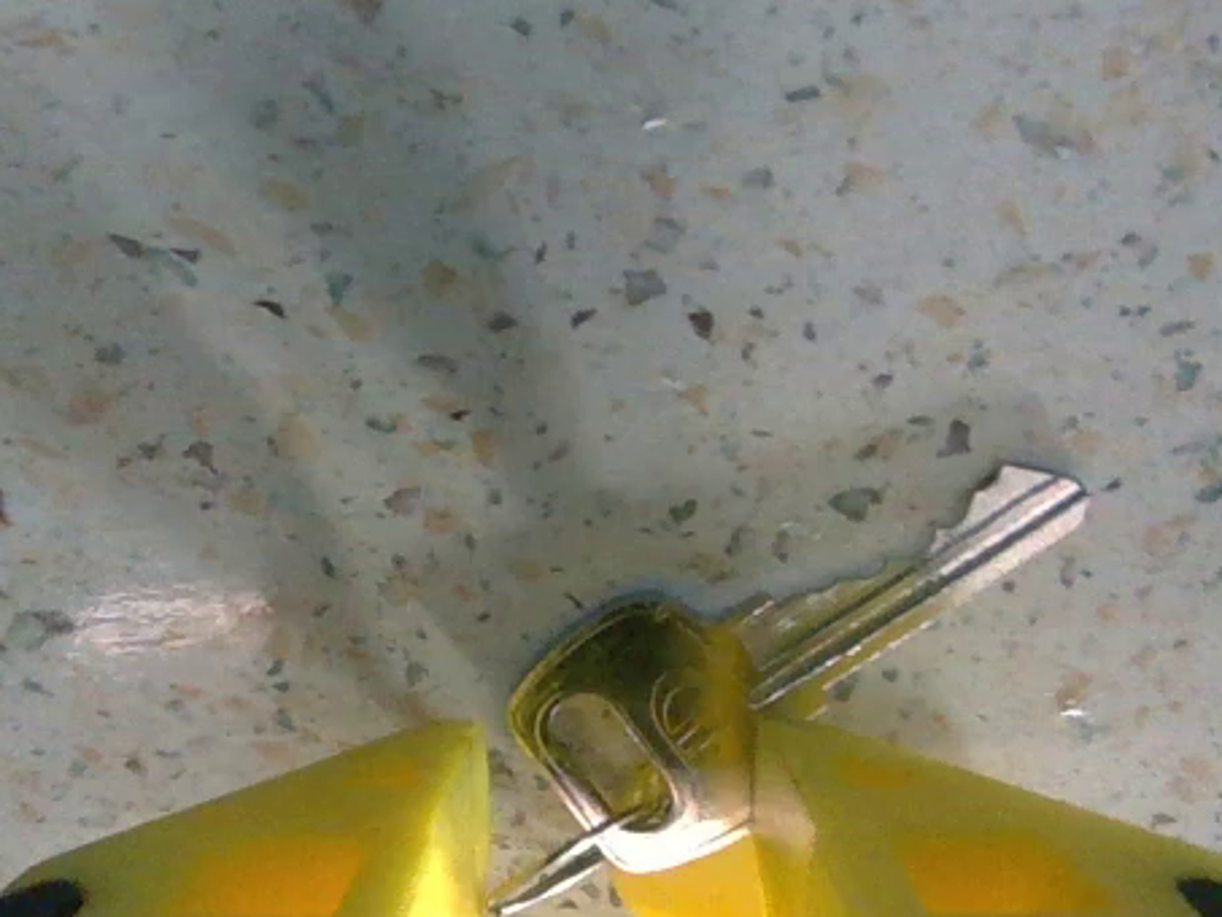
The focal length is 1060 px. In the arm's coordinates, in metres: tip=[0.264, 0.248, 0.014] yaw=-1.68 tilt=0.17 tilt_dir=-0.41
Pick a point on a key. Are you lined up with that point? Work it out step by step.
Key: at (802, 640)
Where the gripper would land: (620, 761)
Error right in the picture ≈ 0.016 m
Error up in the picture ≈ 0.011 m
Picture right, in the arm's axes = (cos(yaw), sin(yaw)) = (cos(-1.68), sin(-1.68)) = (-0.109, -0.994)
Picture up, in the arm's axes = (-sin(yaw), cos(yaw)) = (0.994, -0.109)
Move = error right * picture right + error up * picture up = 0.016 * (-0.109, -0.994) + 0.011 * (0.994, -0.109) = (0.009, -0.017) m
Target = tip + move = (0.264, 0.248) + (0.009, -0.017) = (0.273, 0.231) m
Length of the move = sqrt(0.009^2 + (-0.017)^2) = 0.019 m
Lined up (within 0.02 m)? 0.019 < 0.02, so yes
